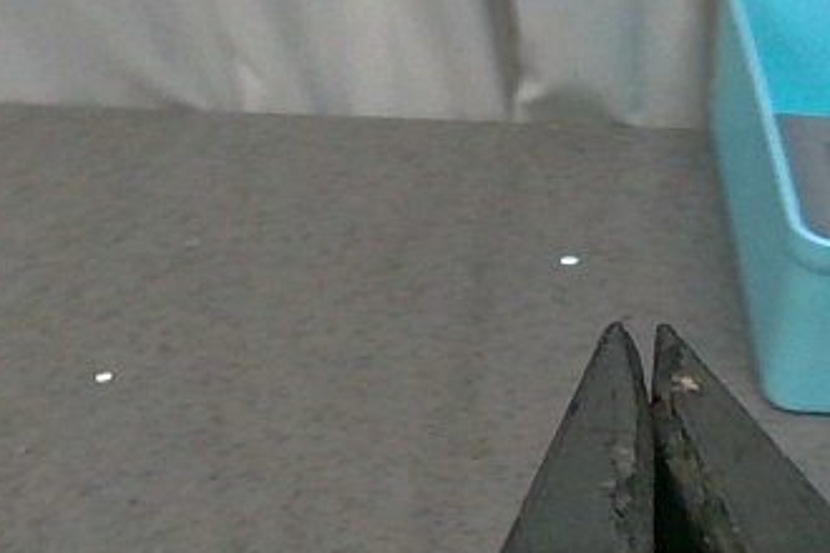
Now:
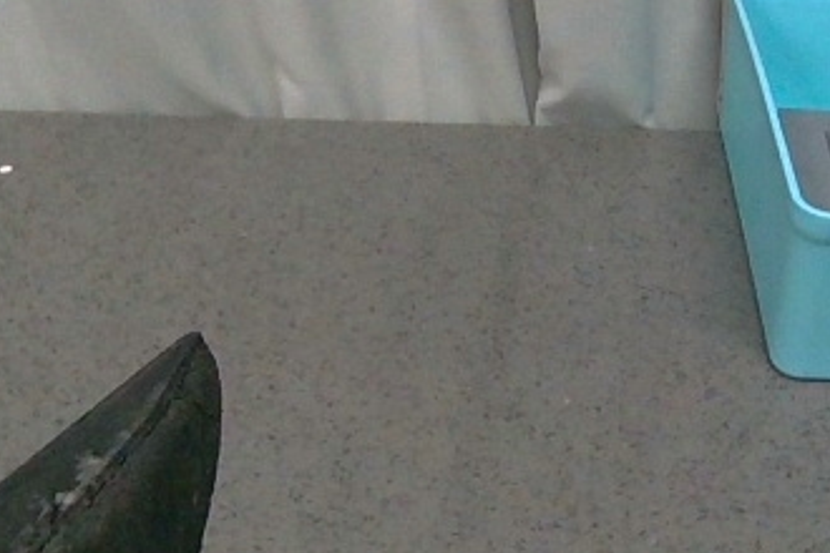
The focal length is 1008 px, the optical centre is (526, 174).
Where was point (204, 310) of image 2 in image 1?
[149, 329]
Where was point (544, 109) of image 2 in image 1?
[523, 104]
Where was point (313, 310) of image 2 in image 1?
[266, 330]
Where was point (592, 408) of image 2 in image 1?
hidden
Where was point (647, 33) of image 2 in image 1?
[634, 26]
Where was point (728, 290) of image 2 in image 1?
[717, 309]
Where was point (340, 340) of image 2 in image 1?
[295, 365]
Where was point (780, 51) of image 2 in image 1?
[777, 46]
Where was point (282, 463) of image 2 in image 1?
[225, 508]
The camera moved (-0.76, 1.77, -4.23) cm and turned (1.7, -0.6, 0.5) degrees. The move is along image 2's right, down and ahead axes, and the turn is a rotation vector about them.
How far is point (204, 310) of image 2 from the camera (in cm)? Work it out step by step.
In image 1: (149, 329)
Lens distortion: small
Without the rotation = (149, 329) rotated by (-1.7, 0.6, -0.5) degrees = (161, 362)
Shift in y = 362 - 310 = 52 px
Pixels from centre = 362 - 174 = 188 px
Depth = (focal length × move down - pixels from centre × move ahead) / shift = (1008 × 1.77 - 188 × (-4.23)) / 52 = (1784.16 - (-795.24)) / 52 = 2579.4 / 52 = 49.6 cm
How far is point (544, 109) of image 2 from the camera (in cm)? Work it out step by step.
In image 1: (523, 104)
Lens distortion: small
Without the rotation = (523, 104) rotated by (-1.7, 0.6, -0.5) degrees = (533, 134)
Shift in y = 134 - 109 = 25 px
Pixels from centre = 134 - 174 = -40 px
Depth = (focal length × move down - pixels from centre × move ahead) / shift = (1008 × 1.77 - (-40) × (-4.23)) / 25 = (1784.16 - 169.2) / 25 = 1614.96 / 25 = 64.6 cm
